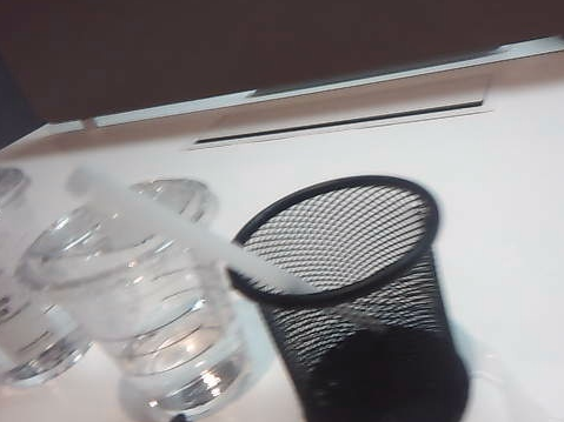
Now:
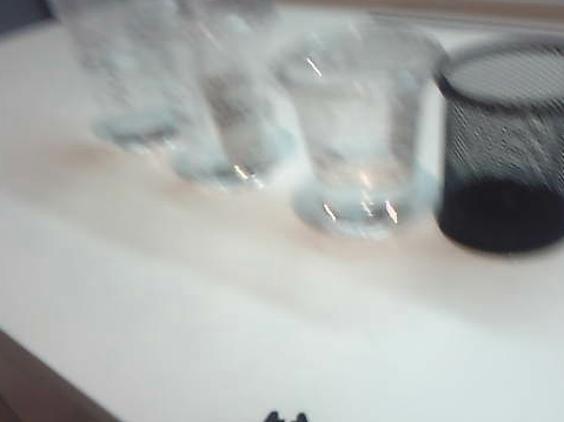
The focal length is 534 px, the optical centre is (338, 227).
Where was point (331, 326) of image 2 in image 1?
out of view
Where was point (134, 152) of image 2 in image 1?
out of view
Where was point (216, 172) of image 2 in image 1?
[11, 378]
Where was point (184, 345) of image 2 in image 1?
out of view
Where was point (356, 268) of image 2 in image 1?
out of view
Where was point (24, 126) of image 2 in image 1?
out of view
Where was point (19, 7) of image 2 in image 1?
out of view
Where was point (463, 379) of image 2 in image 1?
out of view
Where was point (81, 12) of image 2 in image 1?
out of view
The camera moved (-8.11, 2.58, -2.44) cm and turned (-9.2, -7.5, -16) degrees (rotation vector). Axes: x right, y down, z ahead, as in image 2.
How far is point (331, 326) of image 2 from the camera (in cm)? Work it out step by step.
In image 1: out of view, so can't triangulate
Estimated depth ≈ 27.4 cm
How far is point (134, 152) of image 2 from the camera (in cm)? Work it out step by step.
In image 1: out of view, so can't triangulate
Estimated depth ≈ 46.2 cm
